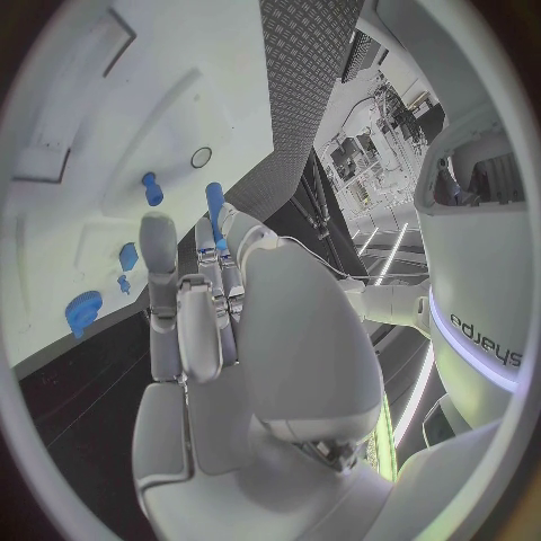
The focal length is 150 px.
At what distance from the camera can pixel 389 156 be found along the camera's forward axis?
1.774m

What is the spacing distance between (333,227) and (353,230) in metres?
3.849

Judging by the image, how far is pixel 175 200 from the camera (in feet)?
0.477

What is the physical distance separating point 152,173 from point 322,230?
26.15 inches

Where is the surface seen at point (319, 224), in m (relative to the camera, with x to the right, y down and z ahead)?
(0.247, -0.164, 0.653)

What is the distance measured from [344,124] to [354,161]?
92.4 cm

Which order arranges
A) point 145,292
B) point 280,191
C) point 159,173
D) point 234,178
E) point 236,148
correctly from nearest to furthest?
1. point 159,173
2. point 236,148
3. point 234,178
4. point 145,292
5. point 280,191

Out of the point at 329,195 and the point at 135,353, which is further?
the point at 329,195

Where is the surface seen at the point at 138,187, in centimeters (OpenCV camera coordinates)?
(-10.5, -5.4, 9.2)

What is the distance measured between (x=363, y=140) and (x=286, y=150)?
3414mm

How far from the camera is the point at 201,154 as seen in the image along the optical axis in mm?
121

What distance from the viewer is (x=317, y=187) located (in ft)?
1.936

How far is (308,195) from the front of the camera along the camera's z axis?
0.693m

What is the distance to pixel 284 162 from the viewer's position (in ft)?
0.906

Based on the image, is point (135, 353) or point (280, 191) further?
point (135, 353)

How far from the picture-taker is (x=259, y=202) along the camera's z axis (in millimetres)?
392

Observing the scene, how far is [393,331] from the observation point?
262.4 cm

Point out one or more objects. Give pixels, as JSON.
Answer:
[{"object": "peg", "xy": [215, 213]}]
